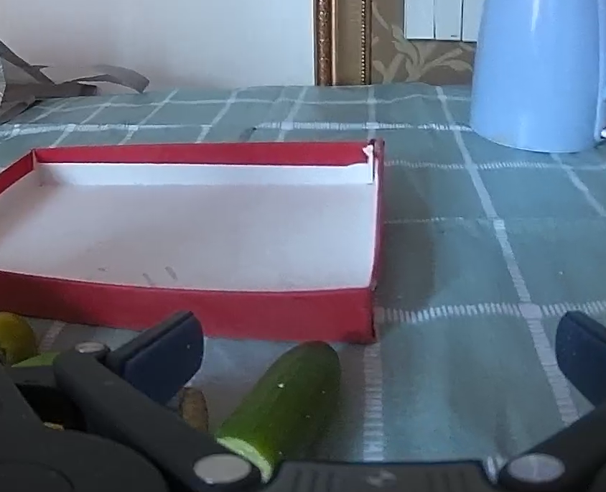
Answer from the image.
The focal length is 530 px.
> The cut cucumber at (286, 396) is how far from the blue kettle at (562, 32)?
42.3 centimetres.
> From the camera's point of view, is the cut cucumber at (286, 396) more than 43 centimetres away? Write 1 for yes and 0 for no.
0
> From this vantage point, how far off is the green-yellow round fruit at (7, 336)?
23.7 centimetres.
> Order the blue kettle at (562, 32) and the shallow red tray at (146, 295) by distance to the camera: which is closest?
The shallow red tray.
